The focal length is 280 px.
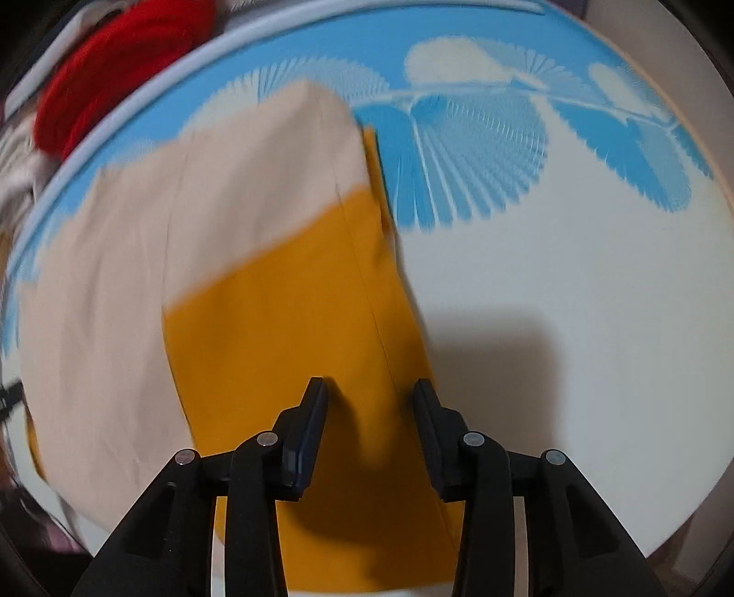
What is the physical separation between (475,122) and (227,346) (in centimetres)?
26.4

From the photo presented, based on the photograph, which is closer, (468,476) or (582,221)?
(468,476)

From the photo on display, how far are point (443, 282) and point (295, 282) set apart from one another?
0.090m

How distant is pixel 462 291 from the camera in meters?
0.166

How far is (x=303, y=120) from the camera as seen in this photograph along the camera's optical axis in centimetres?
19.1

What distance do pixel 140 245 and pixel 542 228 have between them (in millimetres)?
343

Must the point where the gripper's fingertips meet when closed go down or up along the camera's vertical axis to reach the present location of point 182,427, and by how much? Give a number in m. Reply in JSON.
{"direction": "down", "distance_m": 0.045}

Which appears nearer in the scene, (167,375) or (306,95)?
(167,375)

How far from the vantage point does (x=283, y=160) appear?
0.613 ft

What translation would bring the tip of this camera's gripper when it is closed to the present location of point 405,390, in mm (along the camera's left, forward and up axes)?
(-17, 5, -2)

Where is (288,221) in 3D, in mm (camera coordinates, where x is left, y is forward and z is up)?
(54, 178, 60)

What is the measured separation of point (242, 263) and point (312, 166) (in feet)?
0.283

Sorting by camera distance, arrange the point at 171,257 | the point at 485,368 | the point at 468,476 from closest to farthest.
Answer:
the point at 468,476 → the point at 485,368 → the point at 171,257

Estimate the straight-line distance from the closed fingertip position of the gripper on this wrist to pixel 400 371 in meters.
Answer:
0.018

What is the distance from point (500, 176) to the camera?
0.181 metres

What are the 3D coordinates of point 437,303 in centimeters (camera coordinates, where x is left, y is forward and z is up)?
(-4.1, 16.6, 0.5)

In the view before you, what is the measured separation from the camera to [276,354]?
154 millimetres

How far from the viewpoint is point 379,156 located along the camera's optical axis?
0.639 feet

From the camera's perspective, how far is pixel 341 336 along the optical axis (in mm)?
147

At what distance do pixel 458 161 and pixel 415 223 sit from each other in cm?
6.8

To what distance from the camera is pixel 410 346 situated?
14.3cm

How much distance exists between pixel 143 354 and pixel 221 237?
0.380 feet

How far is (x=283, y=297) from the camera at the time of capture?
164mm

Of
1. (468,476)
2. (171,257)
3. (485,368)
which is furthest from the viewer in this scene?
(171,257)

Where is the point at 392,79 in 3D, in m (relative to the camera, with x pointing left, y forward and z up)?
(-0.024, 0.219, 0.239)

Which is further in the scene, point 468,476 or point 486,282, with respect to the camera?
point 486,282

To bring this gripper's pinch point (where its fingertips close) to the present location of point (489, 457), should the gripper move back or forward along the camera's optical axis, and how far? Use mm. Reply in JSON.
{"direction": "back", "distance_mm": 60}
